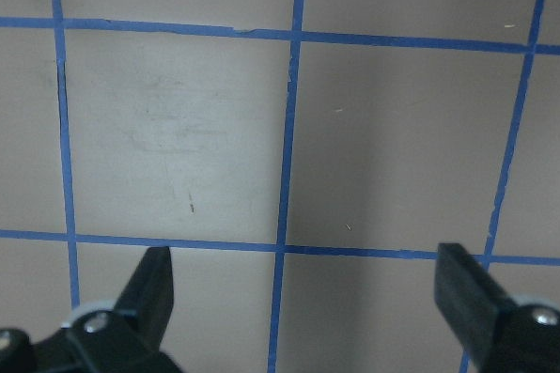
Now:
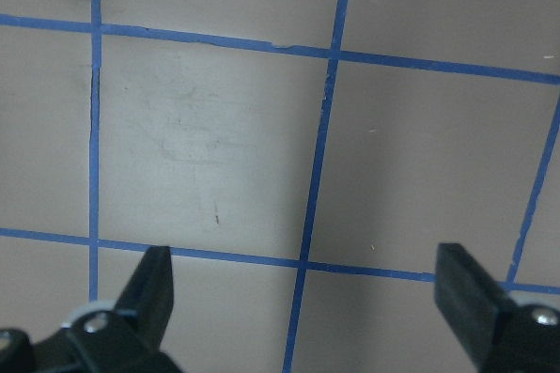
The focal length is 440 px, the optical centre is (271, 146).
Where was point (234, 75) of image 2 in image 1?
[198, 62]
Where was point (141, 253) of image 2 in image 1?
[119, 246]
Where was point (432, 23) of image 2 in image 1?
out of view
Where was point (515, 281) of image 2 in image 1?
[493, 253]
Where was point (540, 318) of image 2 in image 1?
on the gripper
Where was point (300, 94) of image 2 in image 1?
[265, 77]
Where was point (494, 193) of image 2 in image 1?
[466, 165]
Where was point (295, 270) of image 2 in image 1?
[273, 254]
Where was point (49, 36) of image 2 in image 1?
[12, 33]
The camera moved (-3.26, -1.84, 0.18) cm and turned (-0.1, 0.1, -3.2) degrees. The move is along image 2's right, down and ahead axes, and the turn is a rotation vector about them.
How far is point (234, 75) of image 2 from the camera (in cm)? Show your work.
In image 1: (198, 62)
Lens distortion: small
With the camera's turn undone = (198, 62) rotated by (0.1, -0.1, 3.2) degrees = (202, 57)
Shift in x = 202 - 234 = -32 px
Pixels from centre = 202 - 271 = -69 px
Depth = (focal length × move right - pixels from centre × move ahead) / shift = (440 × (-3.26) - (-69) × 0.18) / (-32) = (-1434.4 - (-12.42)) / (-32) = -1421.98 / (-32) = 44.4 cm
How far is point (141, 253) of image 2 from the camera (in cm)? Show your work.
In image 1: (119, 246)
Lens distortion: small
With the camera's turn undone = (119, 246) rotated by (0.1, -0.1, 3.2) degrees = (113, 237)
Shift in x = 113 - 141 = -28 px
Pixels from centre = 113 - 271 = -158 px
Depth = (focal length × move right - pixels from centre × move ahead) / shift = (440 × (-3.26) - (-158) × 0.18) / (-28) = (-1434.4 - (-28.44)) / (-28) = -1405.96 / (-28) = 50.2 cm
